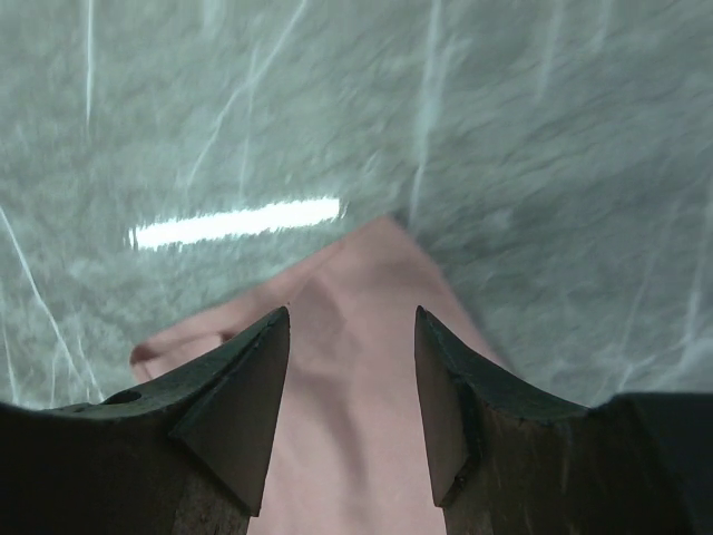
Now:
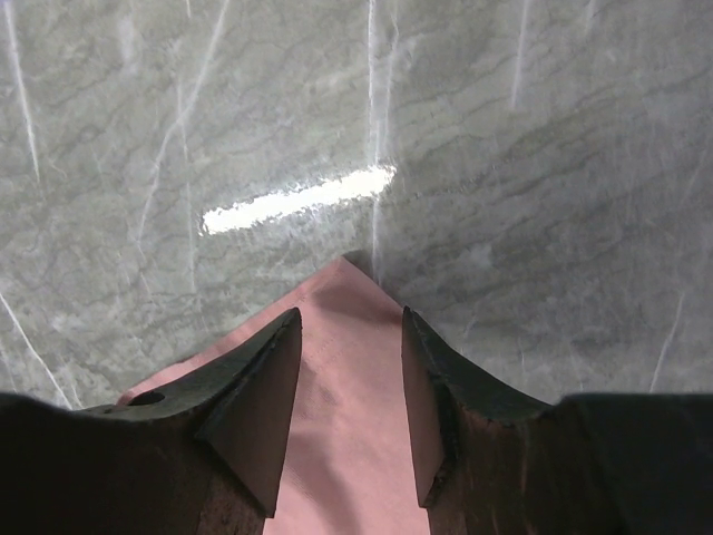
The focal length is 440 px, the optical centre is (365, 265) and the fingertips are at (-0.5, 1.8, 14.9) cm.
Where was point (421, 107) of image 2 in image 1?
[466, 94]
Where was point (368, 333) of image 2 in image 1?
[399, 286]
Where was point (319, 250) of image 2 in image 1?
[363, 207]
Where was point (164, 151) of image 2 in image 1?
[228, 107]
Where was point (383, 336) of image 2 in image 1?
[413, 290]
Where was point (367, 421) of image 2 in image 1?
[389, 367]
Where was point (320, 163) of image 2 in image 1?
[375, 131]
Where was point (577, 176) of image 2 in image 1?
[582, 158]
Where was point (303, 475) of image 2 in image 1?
[325, 413]
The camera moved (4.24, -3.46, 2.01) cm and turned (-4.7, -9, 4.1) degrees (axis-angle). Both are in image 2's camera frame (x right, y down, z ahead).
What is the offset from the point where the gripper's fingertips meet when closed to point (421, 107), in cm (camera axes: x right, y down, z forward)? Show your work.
In image 1: (466, 94)
Lens distortion: small
With the camera's turn undone = (466, 94) rotated by (4.7, 9, -4.1) degrees = (532, 31)
Shift in x = 532 - 421 = 111 px
Pixels from centre = 532 - 365 = 167 px
Depth = (focal length * move right - pixels from centre * move ahead) / shift = (440 * 4.24 - 167 * 2.01) / 111 = (1865.6 - 335.67) / 111 = 1529.93 / 111 = 13.8 cm
Right of the camera = (x - centre x) * depth / focal length = (421 - 365) * 13.8 / 440 = 1.8 cm
Down from the camera = (y - centre y) * depth / focal length = (107 - 265) * 13.8 / 440 = -5.0 cm
Offset = (right, down, depth) - fingertips = (1.8, -5.0, 13.8) - (-0.5, 1.8, 14.9) = (2.3, -6.8, -1.1) cm
Between the fingers? no
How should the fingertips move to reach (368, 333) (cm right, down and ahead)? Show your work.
In image 1: (399, 286)
Lens distortion: small
With the camera's turn undone = (399, 286) rotated by (4.7, 9, -4.1) degrees = (470, 245)
Shift in x = 470 - 368 = 102 px
Pixels from centre = 470 - 365 = 105 px
Depth = (focal length * move right - pixels from centre * move ahead) / shift = (440 * 4.24 - 105 * 2.01) / 102 = (1865.6 - 211.05) / 102 = 1654.55 / 102 = 16.2 cm
Right of the camera = (x - centre x) * depth / focal length = (368 - 365) * 16.2 / 440 = 0.1 cm
Down from the camera = (y - centre y) * depth / focal length = (333 - 265) * 16.2 / 440 = 2.5 cm
Offset = (right, down, depth) - fingertips = (0.1, 2.5, 16.2) - (-0.5, 1.8, 14.9) = (0.6, 0.7, 1.3) cm
Between the fingers? maybe
